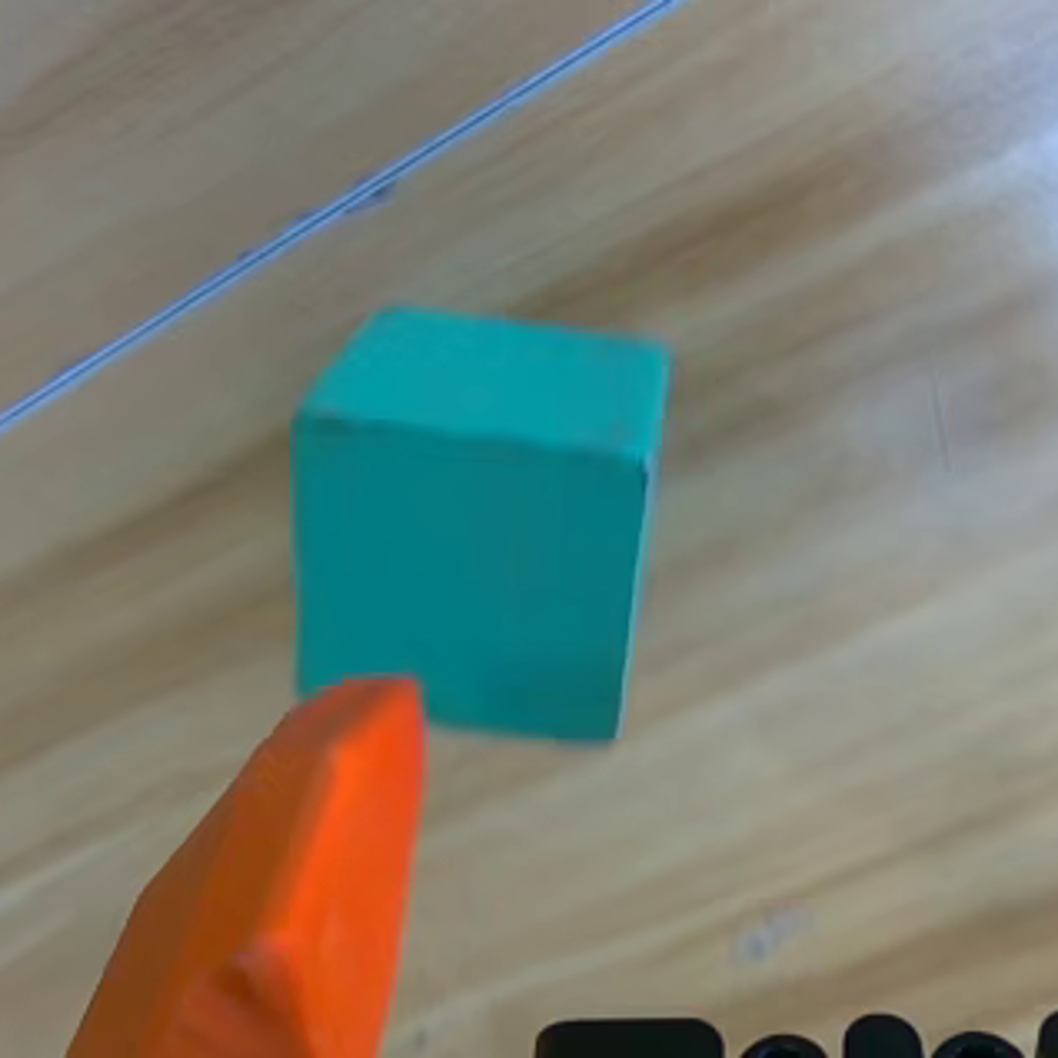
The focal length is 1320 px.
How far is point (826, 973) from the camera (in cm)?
23.8
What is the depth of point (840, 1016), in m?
0.243
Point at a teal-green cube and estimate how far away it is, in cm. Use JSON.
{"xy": [474, 450], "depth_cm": 14.3}
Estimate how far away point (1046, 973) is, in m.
0.236
